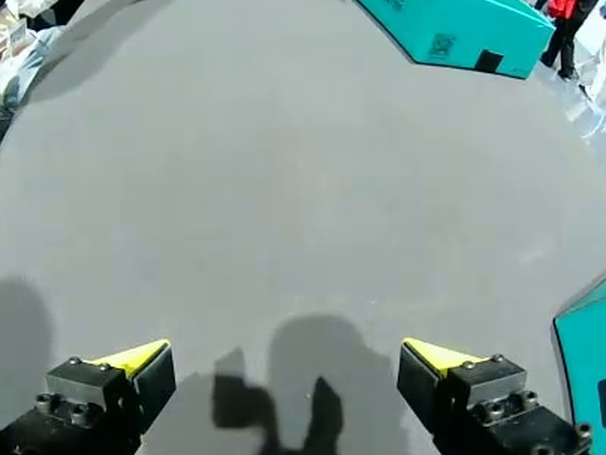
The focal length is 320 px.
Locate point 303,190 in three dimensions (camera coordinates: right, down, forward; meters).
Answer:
(0.000, -0.033, 0.284)

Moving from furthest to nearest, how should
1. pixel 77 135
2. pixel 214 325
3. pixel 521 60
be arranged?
1. pixel 521 60
2. pixel 77 135
3. pixel 214 325

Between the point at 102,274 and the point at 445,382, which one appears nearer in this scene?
the point at 445,382

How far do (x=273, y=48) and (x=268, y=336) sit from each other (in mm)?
373

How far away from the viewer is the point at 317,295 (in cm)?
24.0

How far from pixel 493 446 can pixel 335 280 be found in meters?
0.200

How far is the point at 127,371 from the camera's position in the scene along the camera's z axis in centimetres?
7.2

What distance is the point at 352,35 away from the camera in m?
0.437

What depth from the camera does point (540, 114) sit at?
42.0cm

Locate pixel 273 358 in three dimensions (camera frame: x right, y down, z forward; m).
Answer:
(-0.021, 0.094, 0.214)

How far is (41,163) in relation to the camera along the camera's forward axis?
0.269 meters

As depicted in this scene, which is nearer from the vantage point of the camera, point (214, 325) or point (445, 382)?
point (445, 382)

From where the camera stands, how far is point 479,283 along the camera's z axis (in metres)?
0.258

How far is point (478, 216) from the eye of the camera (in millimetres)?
294

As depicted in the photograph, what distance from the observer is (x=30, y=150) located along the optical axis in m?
0.276

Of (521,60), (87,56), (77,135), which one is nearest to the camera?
(77,135)

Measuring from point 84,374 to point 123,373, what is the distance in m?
0.011

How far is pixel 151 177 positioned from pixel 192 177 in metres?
0.041

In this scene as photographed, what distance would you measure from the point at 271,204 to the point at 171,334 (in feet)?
0.449

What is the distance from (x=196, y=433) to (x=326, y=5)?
2.163 feet

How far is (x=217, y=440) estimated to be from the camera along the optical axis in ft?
0.590

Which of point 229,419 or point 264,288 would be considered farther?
point 264,288

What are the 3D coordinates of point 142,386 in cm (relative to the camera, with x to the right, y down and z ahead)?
(-4.6, 4.7, 7.5)
